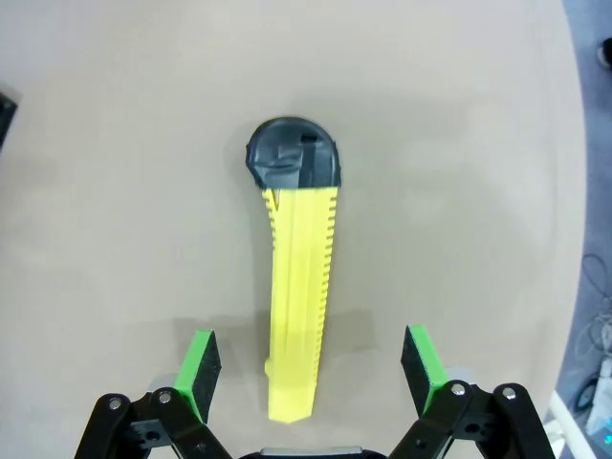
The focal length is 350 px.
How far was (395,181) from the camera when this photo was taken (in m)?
0.150

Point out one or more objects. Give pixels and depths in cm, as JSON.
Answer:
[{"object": "yellow utility knife", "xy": [301, 315], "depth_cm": 14.7}]

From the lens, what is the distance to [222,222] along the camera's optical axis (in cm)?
14.8

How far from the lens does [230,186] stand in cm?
14.5

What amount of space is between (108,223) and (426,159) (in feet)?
0.492

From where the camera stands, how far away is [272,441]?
0.172 m

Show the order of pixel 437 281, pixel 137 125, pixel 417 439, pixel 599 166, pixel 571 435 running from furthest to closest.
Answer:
pixel 599 166, pixel 571 435, pixel 437 281, pixel 137 125, pixel 417 439

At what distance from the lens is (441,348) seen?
168mm

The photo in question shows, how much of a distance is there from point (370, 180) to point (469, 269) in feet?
0.224

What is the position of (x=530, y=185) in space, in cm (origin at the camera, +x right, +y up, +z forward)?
(11.7, 2.5, 15.5)

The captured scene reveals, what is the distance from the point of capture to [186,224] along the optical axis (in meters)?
0.147

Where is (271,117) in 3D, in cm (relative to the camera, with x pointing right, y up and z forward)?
(-1.5, 5.0, 14.1)

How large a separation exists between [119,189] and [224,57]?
0.075 metres

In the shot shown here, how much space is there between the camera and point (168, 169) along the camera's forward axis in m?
0.142

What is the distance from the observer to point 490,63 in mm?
141

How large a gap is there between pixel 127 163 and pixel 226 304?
0.079 metres

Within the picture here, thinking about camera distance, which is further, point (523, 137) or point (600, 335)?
point (600, 335)

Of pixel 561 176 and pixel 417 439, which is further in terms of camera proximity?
pixel 561 176
